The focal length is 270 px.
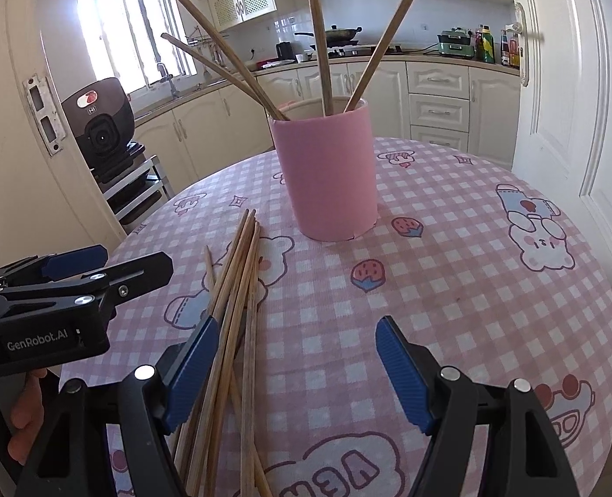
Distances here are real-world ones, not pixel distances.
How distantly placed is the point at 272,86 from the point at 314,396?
2220 millimetres

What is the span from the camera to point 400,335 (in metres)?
0.099

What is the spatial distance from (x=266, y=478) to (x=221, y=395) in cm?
5.7

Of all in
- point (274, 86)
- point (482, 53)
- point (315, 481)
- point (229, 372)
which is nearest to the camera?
point (315, 481)

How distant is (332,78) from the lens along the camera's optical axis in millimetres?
1603

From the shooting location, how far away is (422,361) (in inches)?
3.23

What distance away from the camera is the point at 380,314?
17.0 centimetres

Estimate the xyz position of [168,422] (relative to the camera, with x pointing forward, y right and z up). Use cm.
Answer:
(5.9, -3.9, -5.1)

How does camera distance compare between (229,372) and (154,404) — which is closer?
(154,404)

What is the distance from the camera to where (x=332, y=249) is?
0.226m

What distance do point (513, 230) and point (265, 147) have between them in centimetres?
224.1

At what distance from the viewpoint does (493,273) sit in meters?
0.170

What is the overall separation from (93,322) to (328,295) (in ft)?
0.498

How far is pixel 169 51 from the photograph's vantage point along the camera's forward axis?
1690 mm

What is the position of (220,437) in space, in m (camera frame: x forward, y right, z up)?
(0.120, -0.047, -0.107)

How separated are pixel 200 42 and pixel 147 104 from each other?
0.827 meters

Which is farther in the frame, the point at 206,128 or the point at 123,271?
the point at 206,128

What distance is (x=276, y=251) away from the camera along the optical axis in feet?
0.775

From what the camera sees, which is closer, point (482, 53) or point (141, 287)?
point (141, 287)

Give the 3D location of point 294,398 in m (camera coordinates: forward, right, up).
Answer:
(0.137, -0.006, -0.086)

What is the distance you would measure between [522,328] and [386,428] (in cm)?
11.2

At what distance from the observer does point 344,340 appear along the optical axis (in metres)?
0.161

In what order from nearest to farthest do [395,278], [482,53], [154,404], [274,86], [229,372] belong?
[154,404] < [229,372] < [395,278] < [482,53] < [274,86]
